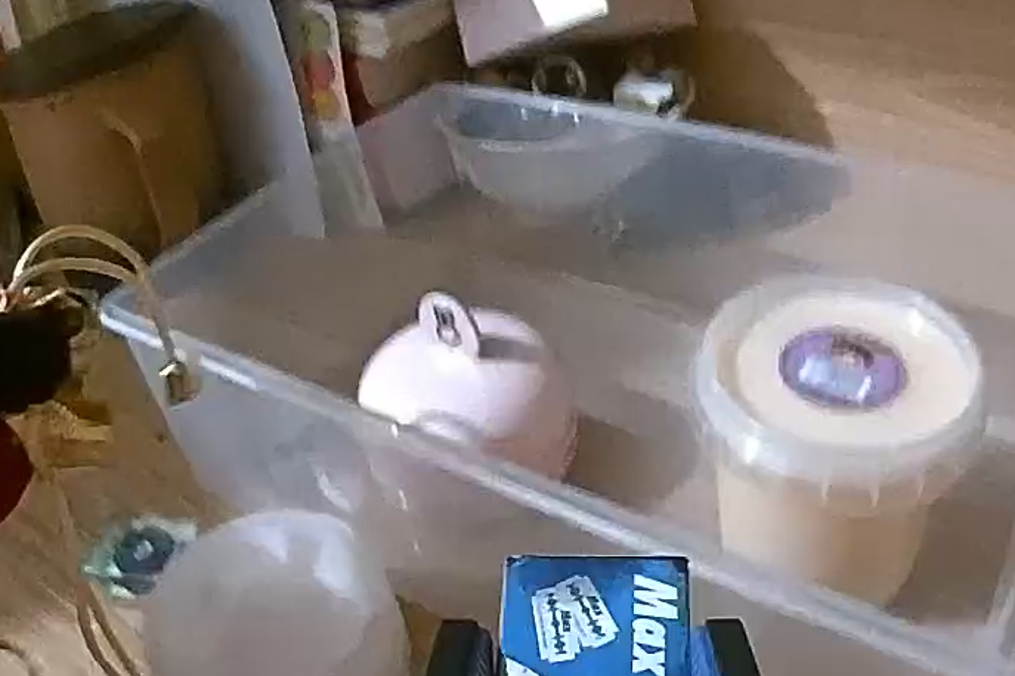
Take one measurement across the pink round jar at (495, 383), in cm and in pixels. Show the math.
True size ≈ 5.9 cm
Edges: (382, 344), (575, 411)
Size in the image = √((575 − 382)² + (411 − 344)²) = 204 px
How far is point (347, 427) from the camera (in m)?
0.190
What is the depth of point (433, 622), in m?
0.237
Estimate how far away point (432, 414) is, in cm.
24.0
